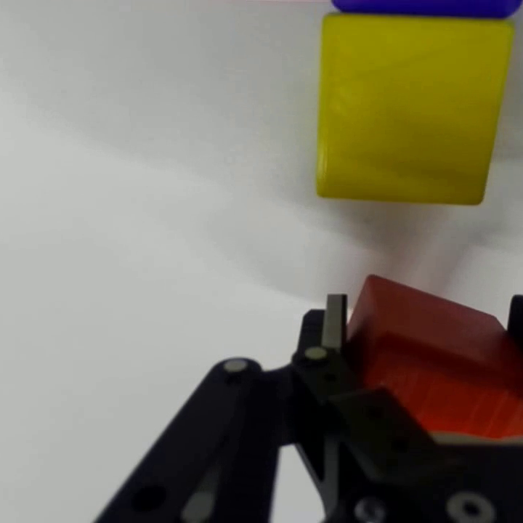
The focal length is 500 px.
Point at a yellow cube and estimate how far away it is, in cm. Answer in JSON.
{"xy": [412, 67], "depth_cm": 13.1}
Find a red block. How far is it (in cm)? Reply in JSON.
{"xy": [431, 347], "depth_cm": 13.6}
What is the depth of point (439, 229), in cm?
20.3
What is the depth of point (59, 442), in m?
0.27
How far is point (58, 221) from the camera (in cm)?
21.0
